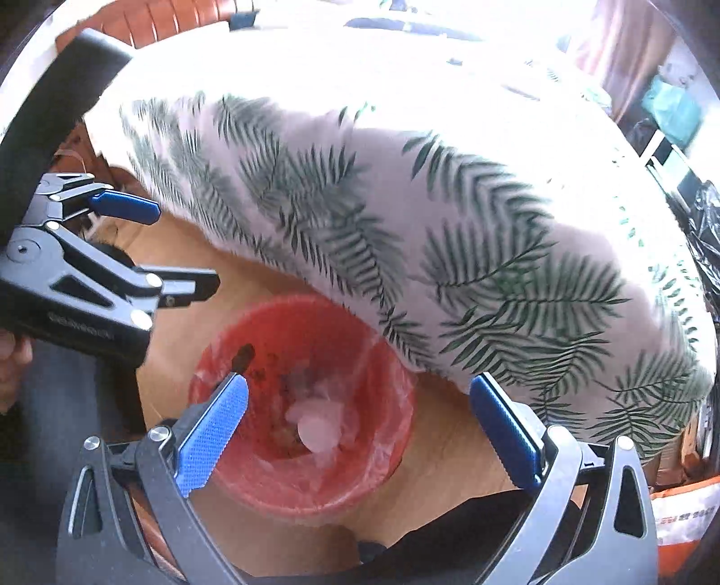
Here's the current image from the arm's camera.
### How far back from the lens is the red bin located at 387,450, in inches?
Roughly 11.7 in.

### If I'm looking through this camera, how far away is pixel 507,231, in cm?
Roughly 15.1 cm.

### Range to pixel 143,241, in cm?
Roughly 81.2 cm.

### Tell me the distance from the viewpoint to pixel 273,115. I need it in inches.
Roughly 7.4 in.

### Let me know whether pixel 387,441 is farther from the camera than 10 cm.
Yes.

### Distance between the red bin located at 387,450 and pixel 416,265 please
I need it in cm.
Roughly 22.5 cm.

